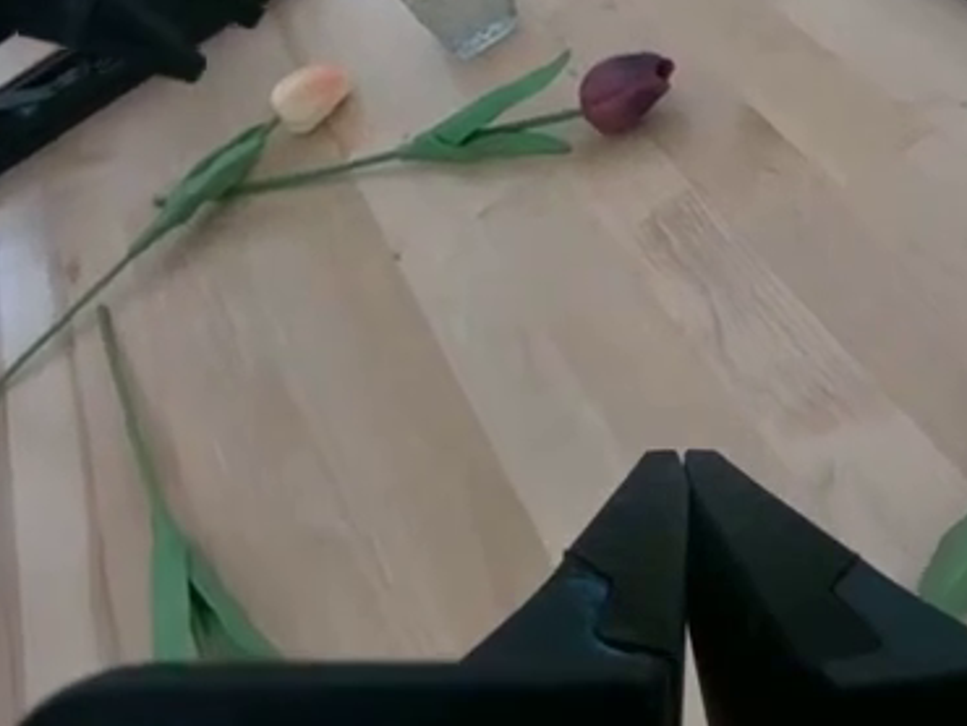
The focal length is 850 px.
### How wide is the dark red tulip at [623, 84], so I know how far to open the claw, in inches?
1.8 in

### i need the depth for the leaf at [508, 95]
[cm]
42.7 cm

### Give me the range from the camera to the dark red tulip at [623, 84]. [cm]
40.3 cm

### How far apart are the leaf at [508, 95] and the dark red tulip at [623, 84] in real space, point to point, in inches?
2.5 in

